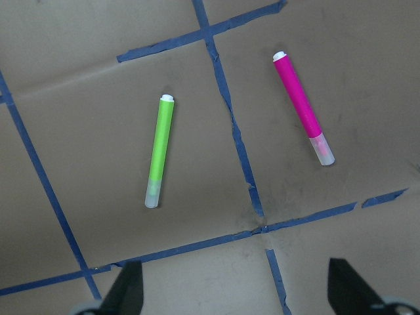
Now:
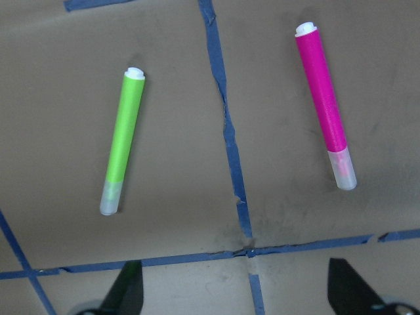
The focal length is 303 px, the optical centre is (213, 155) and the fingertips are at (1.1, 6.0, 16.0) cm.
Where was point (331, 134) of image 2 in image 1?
[309, 124]
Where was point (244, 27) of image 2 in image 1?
[238, 59]
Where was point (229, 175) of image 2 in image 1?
[240, 166]
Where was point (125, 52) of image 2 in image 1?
[159, 85]
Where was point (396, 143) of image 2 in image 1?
[357, 127]
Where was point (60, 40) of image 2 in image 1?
[113, 82]
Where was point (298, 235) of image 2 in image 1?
[299, 210]
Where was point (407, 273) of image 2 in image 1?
[392, 233]
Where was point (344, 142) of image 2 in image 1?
[319, 129]
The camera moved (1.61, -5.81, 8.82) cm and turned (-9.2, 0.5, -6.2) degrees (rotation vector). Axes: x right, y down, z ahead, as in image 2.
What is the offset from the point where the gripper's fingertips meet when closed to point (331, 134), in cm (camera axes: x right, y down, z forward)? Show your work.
Same point in image 1: (309, 124)
Lens distortion: small
Without the rotation = (309, 124) rotated by (9.2, -0.5, 6.2) degrees = (314, 85)
Parallax in y = 85 - 134 = -49 px
Pixels from centre = 85 - 155 = -70 px
Depth = (focal length × move down - pixels from centre × move ahead) / parallax = (303 × (-5.81) - (-70) × 8.82) / (-49) = (-1760.43 - (-617.4)) / (-49) = -1143.03 / (-49) = 23.3 cm
Right of the camera = (x - centre x) × depth / focal length = (331 - 213) × 23.3 / 303 = 9.1 cm
Down from the camera = (y - centre y) × depth / focal length = (134 - 155) × 23.3 / 303 = -1.6 cm
From the fingertips = (right, down, depth) - fingertips = (9.1, -1.6, 23.3) - (1.1, 6.0, 16.0) = (8.0, -7.6, 7.3) cm
Would the fingertips close on that exact spot? no
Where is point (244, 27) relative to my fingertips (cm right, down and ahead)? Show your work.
Same point in image 1: (238, 59)
Lens distortion: small
Without the rotation = (238, 59) rotated by (9.2, -0.5, 6.2) degrees = (251, 6)
Parallax in y = 6 - 27 = -21 px
Pixels from centre = 6 - 155 = -149 px
Depth = (focal length × move down - pixels from centre × move ahead) / parallax = (303 × (-5.81) - (-149) × 8.82) / (-21) = (-1760.43 - (-1314.18)) / (-21) = -446.25 / (-21) = 21.2 cm
Right of the camera = (x - centre x) × depth / focal length = (244 - 213) × 21.2 / 303 = 2.2 cm
Down from the camera = (y - centre y) × depth / focal length = (27 - 155) × 21.2 / 303 = -9.0 cm
From the fingertips = (right, down, depth) - fingertips = (2.2, -9.0, 21.2) - (1.1, 6.0, 16.0) = (1.1, -15.0, 5.2) cm
Would the fingertips close on that exact spot? no
